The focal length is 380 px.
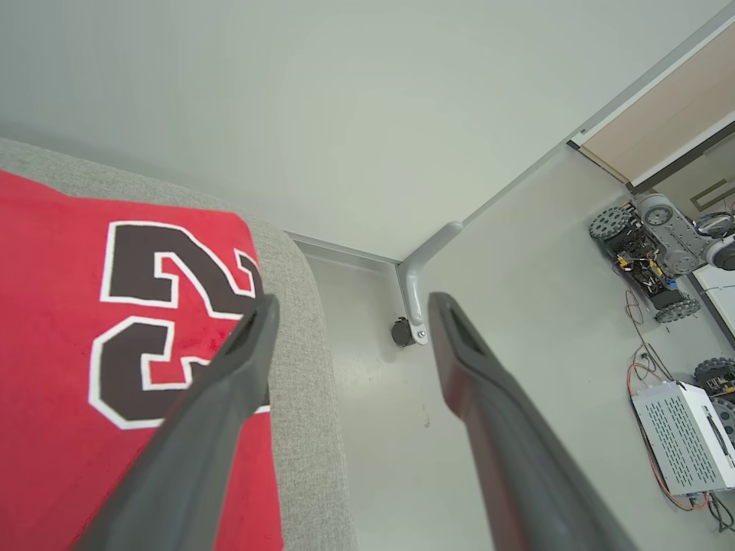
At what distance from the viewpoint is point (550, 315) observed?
1.405m

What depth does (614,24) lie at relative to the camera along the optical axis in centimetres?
48.3

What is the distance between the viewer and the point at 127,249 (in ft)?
0.545

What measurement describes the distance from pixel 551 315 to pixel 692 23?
3.474ft

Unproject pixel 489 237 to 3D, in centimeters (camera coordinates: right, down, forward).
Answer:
(43.6, -13.7, 139.8)

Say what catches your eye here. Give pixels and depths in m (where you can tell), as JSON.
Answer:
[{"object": "pale grey floor", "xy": [521, 268], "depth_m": 1.433}, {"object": "black number", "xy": [166, 327]}]

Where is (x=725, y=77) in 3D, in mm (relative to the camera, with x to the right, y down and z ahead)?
(2331, -1288, 2497)

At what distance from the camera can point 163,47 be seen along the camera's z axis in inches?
15.69

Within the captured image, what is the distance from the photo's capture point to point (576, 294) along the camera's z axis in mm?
1635

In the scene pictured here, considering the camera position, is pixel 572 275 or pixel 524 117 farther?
pixel 572 275

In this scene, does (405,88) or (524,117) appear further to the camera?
(524,117)

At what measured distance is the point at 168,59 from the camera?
415mm

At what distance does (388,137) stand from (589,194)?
2.413 m

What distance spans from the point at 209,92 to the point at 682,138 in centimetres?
389.7

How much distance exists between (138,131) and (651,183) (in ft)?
13.356

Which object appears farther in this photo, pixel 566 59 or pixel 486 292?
pixel 486 292

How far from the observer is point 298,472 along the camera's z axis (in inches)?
8.85

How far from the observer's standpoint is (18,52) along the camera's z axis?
362 mm
